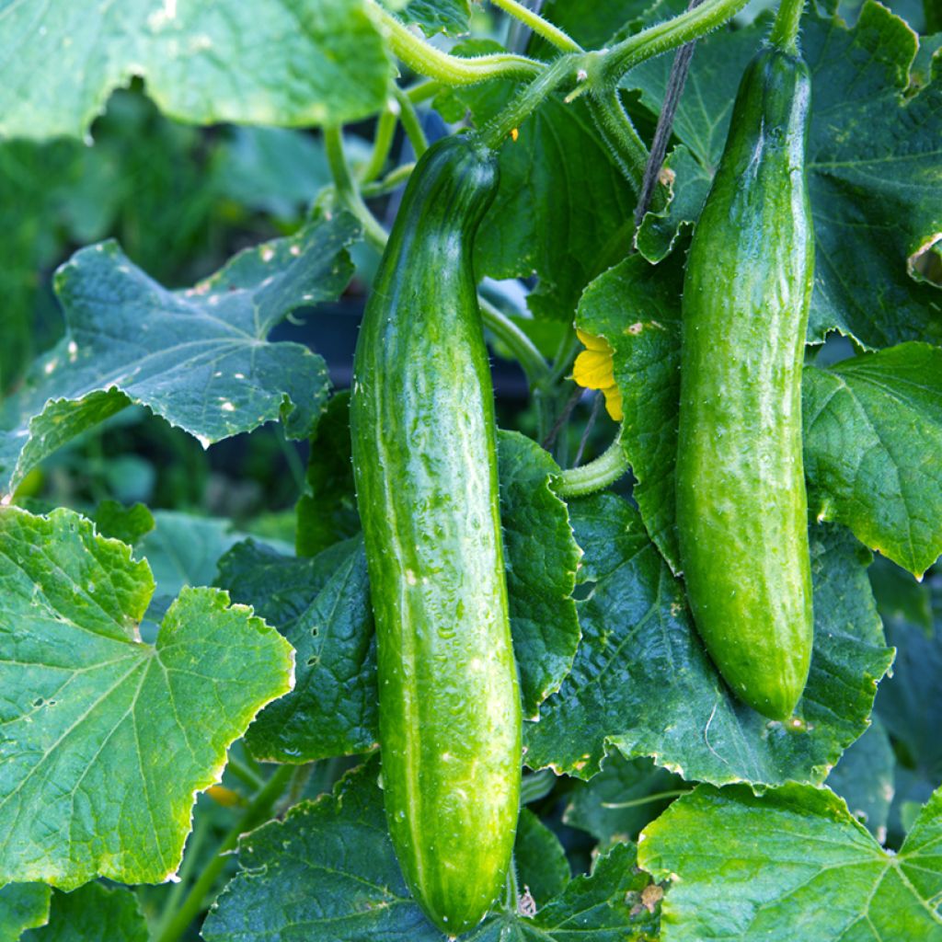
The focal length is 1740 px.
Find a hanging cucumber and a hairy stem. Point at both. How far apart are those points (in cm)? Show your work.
Hanging cucumber: pixel (441, 549), depth: about 53.0 cm
Hairy stem: pixel (530, 100), depth: about 54.0 cm
Offset across the image: about 14.2 cm
Depth offset = 54.0 - 53.0 = 1.0 cm
Total distance = sqrt(offset across the image^2 + depth offset^2) = sqrt(14.2^2 + 1.0^2) = 14.2 cm
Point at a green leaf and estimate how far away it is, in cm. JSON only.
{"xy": [680, 678], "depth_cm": 56.9}
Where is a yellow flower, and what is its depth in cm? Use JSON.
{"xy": [598, 371], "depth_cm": 59.4}
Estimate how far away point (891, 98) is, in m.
0.62
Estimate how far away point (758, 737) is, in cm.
57.4
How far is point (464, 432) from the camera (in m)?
0.54
